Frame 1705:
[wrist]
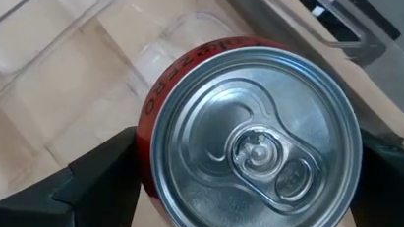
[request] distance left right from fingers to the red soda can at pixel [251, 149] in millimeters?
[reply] 2 millimeters right.
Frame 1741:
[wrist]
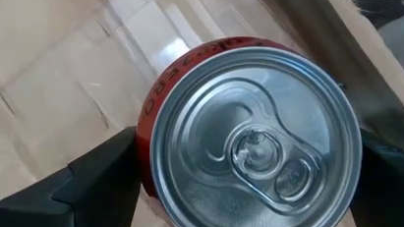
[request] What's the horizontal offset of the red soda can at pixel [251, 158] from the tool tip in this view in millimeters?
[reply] 2 millimeters right.
